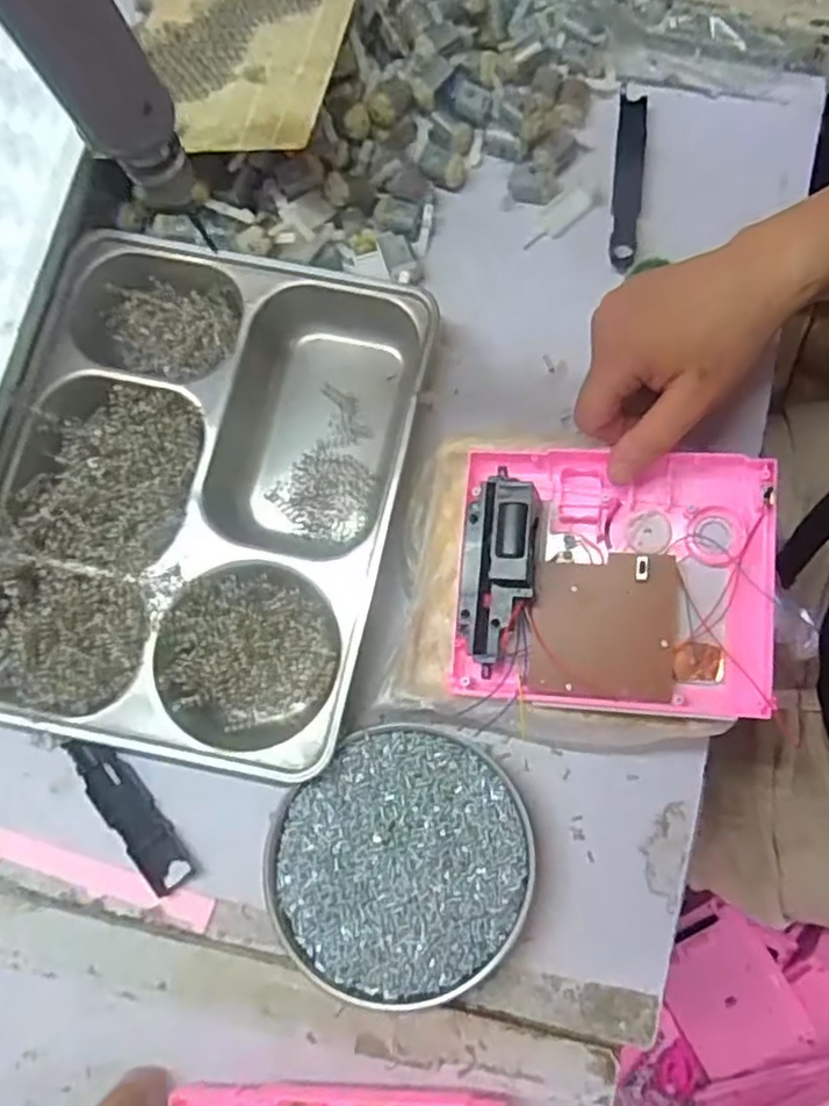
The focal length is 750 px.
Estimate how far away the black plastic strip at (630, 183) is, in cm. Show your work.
Edges: (635, 97), (619, 275)
True size ~ 11.5 cm
Apparent size = sqrt((635 - 619)**2 + (275 - 97)**2) = 179 px
Distance = focal length * true size / apparent size = 750 * 11.5 / 179 = 48.2 cm
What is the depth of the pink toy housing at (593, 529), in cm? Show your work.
Edges: (458, 586), (776, 586)
True size ~ 16.3 cm
Apparent size = 776 - 458 = 318 px
Distance = focal length * true size / apparent size = 750 * 16.3 / 318 = 38.4 cm
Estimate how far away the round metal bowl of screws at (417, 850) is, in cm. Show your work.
Edges: (399, 724), (399, 1013)
True size ~ 15.1 cm
Apparent size = 1013 - 724 = 289 px
Distance = focal length * true size / apparent size = 750 * 15.1 / 289 = 39.2 cm
